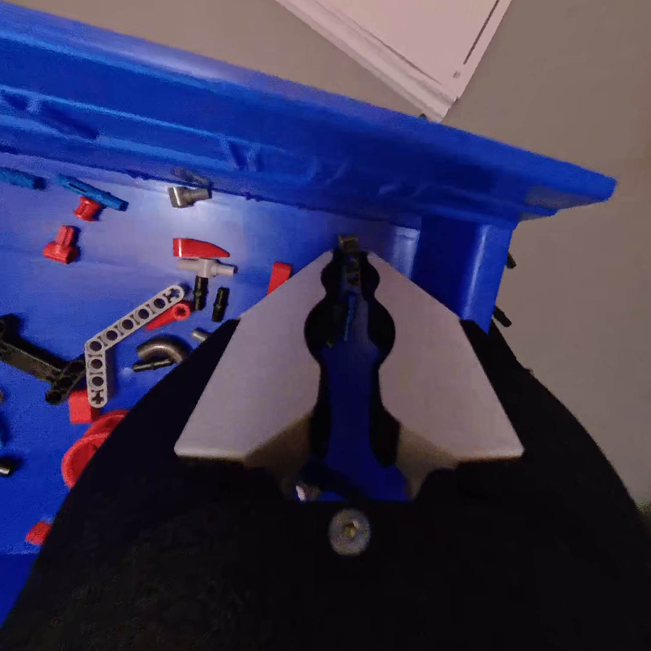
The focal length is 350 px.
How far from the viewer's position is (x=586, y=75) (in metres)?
0.16

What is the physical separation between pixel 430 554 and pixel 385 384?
0.03m

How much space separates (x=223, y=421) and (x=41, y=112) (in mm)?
81

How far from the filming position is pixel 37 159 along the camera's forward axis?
0.14 meters

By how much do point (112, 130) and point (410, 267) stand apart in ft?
0.44

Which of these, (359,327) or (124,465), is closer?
(124,465)

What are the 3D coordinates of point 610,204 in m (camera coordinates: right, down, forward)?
(0.167, -0.071, 0.185)

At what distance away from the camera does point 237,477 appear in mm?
66

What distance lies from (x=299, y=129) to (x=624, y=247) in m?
0.23

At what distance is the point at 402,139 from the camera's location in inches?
2.65

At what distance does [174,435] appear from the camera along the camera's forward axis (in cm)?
7.2

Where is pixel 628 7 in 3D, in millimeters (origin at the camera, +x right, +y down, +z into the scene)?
(158, -166, 154)

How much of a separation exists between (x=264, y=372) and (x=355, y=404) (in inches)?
4.75

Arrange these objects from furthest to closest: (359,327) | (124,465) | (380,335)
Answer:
(359,327), (380,335), (124,465)

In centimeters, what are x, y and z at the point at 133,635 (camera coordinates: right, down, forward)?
(-2.2, 3.6, 4.7)

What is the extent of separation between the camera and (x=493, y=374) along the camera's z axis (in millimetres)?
79

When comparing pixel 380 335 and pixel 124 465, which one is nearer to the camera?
pixel 124 465

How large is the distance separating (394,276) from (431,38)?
12.3 centimetres

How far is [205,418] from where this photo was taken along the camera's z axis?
0.245 feet

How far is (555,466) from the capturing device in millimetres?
62

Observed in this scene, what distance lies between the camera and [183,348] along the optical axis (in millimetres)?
169

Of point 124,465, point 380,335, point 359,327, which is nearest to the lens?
point 124,465
